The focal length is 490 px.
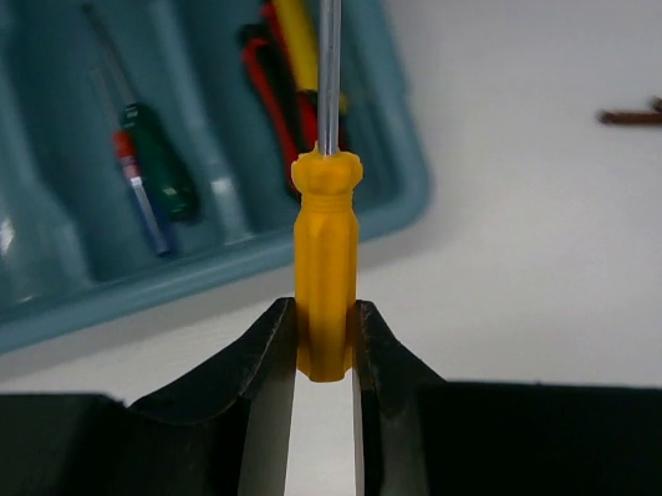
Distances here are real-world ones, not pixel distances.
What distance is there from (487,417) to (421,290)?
36.7 cm

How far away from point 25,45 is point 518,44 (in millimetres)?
382

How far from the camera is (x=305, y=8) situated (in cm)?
37.8

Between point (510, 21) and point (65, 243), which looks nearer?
point (65, 243)

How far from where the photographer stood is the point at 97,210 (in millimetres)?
365

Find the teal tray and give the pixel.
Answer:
[23, 317]

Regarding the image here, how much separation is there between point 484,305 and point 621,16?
26.0 cm

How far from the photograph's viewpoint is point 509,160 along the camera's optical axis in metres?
0.392

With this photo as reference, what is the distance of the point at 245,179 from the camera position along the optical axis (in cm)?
36.8

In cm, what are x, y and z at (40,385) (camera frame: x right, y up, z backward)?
(-24.2, -11.5, -40.4)

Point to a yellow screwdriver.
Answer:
(324,241)

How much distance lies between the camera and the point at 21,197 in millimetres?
381

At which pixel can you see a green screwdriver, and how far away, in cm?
(157, 163), 37.1 cm

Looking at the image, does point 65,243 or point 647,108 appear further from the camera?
point 647,108

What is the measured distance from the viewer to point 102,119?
380mm

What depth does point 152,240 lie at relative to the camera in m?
0.378

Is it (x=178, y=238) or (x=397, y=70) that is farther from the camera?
(x=178, y=238)

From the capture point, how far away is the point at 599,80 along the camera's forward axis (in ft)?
1.278

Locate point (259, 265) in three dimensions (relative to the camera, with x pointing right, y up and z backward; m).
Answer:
(-0.045, -0.011, -0.309)

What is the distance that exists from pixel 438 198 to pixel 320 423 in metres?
0.207
